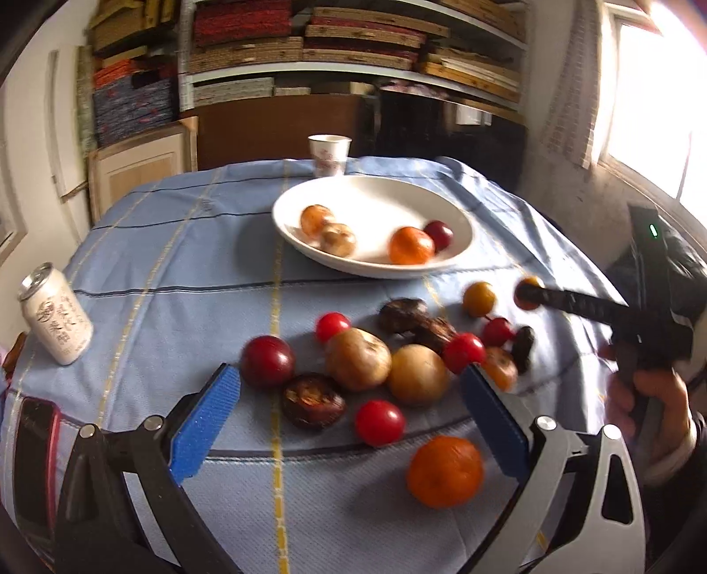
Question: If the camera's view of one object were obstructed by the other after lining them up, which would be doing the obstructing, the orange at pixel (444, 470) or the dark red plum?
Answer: the orange

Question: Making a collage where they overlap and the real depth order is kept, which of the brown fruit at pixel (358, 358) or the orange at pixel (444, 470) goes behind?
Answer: the brown fruit

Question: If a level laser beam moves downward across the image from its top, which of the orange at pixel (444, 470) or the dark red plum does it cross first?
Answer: the dark red plum

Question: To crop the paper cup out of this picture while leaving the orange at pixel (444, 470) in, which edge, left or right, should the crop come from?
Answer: left

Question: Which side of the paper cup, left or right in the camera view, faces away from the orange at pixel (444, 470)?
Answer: left

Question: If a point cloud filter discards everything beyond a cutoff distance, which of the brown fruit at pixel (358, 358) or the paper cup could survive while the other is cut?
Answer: the brown fruit

